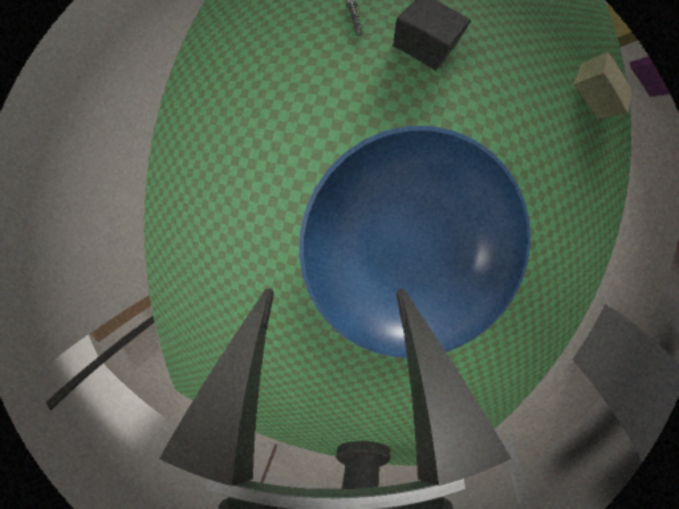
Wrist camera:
<question>Tell me how far into the scene the bowl at pixel [414, 237] sits, measured from the camera.</question>
<answer>Approximately 17 centimetres</answer>
<question>which one closer to camera, the block at pixel [429, 31] or the point at [521, 268]?</question>
<answer>The block at pixel [429, 31]</answer>
<question>Let me know the depth of the point at [464, 293].</question>
<answer>Approximately 17 centimetres</answer>
<question>Please report the distance between the lens and the point at [307, 366].</question>
<answer>Approximately 23 centimetres</answer>
<question>How far apart are the block at pixel [429, 31] and the bolt at pixel [354, 19] in real space, point to point?</question>
<answer>Approximately 7 centimetres</answer>
<question>Please give distance of the bowl at pixel [414, 237] from the point at [143, 288].</question>
<answer>Approximately 74 centimetres</answer>
<question>camera to the point at [208, 350] longer than camera to the bolt at pixel [354, 19]? Reply YES or NO.</question>
<answer>YES</answer>
